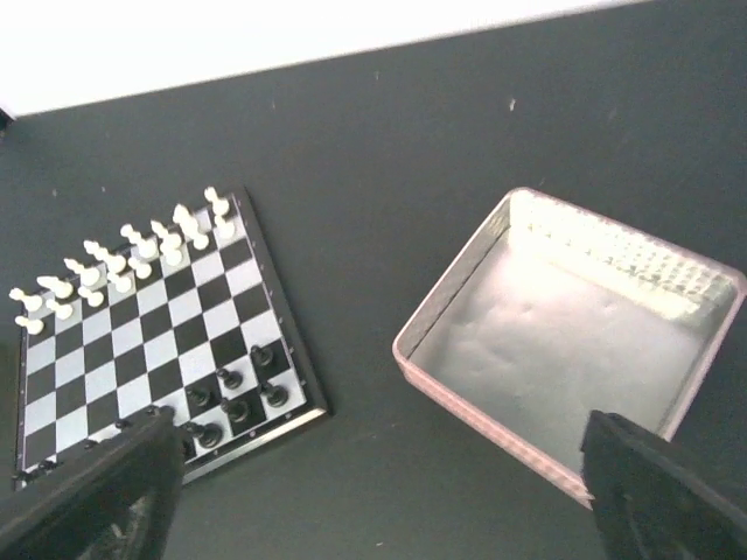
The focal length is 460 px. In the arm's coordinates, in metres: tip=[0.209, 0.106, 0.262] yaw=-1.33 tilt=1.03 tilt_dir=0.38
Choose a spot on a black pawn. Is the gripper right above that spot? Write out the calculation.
Black pawn: at (231, 379)
Going straight down, the gripper lands at: (467, 527)
Error right in the image ≈ -0.179 m
Error up in the image ≈ 0.109 m
Image right, in the arm's axes = (cos(yaw), sin(yaw)) = (cos(-1.33), sin(-1.33)) = (0.238, -0.971)
Image up, in the arm's axes = (-sin(yaw), cos(yaw)) = (0.971, 0.238)
Move = error right × image right + error up × image up = -0.179 × (0.238, -0.971) + 0.109 × (0.971, 0.238) = (0.063, 0.200) m
Target = tip + move = (0.209, 0.106) + (0.063, 0.200) = (0.272, 0.306) m
Distance to move = √(0.063² + 0.200²) = 0.210 m
Lined up (within 0.02 m)? 0.210 ≥ 0.02, so no
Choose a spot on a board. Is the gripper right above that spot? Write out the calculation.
Board: at (131, 355)
Going straight down, the gripper lands at: (467, 527)
Error right in the image ≈ -0.292 m
Error up in the image ≈ 0.144 m
Image right, in the arm's axes = (cos(yaw), sin(yaw)) = (cos(-1.33), sin(-1.33)) = (0.238, -0.971)
Image up, in the arm's axes = (-sin(yaw), cos(yaw)) = (0.971, 0.238)
Move = error right × image right + error up × image up = -0.292 × (0.238, -0.971) + 0.144 × (0.971, 0.238) = (0.070, 0.318) m
Target = tip + move = (0.209, 0.106) + (0.070, 0.318) = (0.279, 0.424) m
Distance to move = √(0.070² + 0.318²) = 0.326 m
Lined up (within 0.02 m)? 0.326 ≥ 0.02, so no
